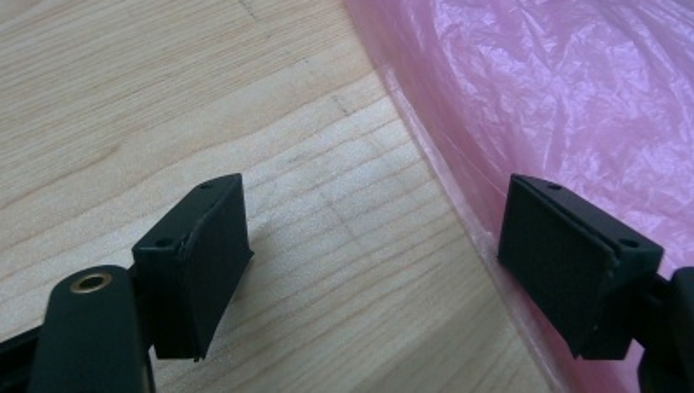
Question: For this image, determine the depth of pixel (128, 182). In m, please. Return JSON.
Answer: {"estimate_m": 0.111}

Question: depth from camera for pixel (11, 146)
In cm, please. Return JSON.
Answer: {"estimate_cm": 11.6}

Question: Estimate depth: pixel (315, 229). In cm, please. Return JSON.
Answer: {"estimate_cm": 10.5}

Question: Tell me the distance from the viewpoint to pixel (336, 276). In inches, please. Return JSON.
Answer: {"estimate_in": 3.9}

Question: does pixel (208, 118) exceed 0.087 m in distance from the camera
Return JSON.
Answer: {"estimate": true}

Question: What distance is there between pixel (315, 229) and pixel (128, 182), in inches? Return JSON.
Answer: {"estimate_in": 2.3}

